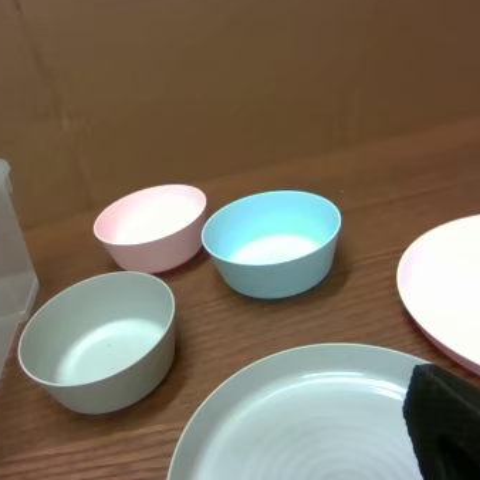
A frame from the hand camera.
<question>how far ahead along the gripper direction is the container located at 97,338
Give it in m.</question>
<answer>0.239 meters</answer>
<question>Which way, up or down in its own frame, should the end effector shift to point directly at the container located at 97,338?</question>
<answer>down</answer>
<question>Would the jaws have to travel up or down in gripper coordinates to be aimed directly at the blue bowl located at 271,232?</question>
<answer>down</answer>
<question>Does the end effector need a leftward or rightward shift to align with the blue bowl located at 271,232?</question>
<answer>right</answer>
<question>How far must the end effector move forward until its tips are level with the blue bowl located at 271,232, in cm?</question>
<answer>34.0 centimeters</answer>
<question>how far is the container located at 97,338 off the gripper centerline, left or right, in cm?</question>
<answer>7.2 centimeters to the left</answer>
